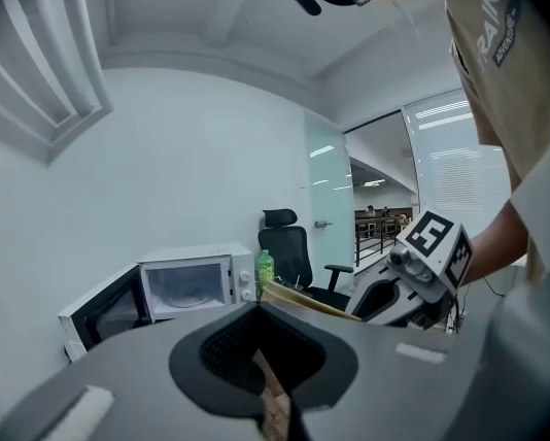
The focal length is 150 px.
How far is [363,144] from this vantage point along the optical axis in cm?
288.6

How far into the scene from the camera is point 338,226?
192.2 centimetres

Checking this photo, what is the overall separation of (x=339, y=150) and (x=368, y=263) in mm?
2215

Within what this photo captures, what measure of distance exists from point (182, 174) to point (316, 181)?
1.392m

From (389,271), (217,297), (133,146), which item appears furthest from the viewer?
(133,146)

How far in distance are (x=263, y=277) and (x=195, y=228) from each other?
25.95 inches

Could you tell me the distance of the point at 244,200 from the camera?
1308 millimetres

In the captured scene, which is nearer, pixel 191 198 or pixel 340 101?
pixel 191 198

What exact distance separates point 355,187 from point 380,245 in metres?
2.354

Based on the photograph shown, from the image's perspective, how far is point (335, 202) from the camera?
191.5 centimetres

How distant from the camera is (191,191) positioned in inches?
41.89

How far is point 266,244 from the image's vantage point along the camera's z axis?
3.852 ft

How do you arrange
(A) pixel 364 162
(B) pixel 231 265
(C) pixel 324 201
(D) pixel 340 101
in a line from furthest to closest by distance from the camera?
(A) pixel 364 162 → (D) pixel 340 101 → (C) pixel 324 201 → (B) pixel 231 265

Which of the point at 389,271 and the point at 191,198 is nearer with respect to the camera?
the point at 389,271

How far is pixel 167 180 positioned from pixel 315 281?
1.747m

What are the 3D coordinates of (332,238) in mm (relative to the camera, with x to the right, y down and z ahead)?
(701, 216, 1849)

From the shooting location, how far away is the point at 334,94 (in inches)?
83.61

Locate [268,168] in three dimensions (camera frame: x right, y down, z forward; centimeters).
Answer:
(-6.0, -50.0, 145.3)

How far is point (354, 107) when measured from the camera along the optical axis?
1945mm

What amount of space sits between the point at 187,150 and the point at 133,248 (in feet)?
2.740

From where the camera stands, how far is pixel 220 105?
1205 millimetres

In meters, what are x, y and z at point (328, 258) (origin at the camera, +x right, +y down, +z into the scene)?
(0.642, 0.448, 1.800)

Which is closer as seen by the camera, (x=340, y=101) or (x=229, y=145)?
(x=229, y=145)
